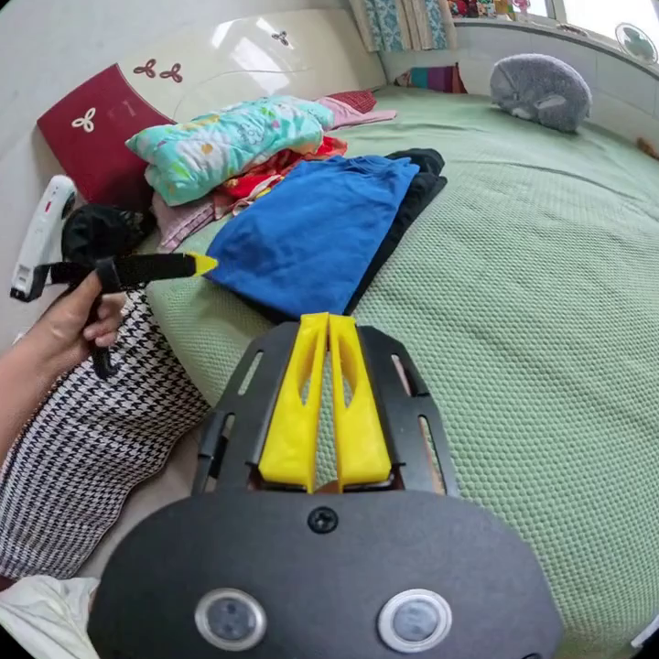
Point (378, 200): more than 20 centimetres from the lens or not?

yes

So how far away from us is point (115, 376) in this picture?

about 44.8 centimetres

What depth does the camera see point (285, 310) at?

about 26.5 centimetres

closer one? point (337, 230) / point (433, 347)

point (433, 347)

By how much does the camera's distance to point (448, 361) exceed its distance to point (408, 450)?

about 14.5 centimetres

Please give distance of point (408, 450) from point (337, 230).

about 27.7 centimetres

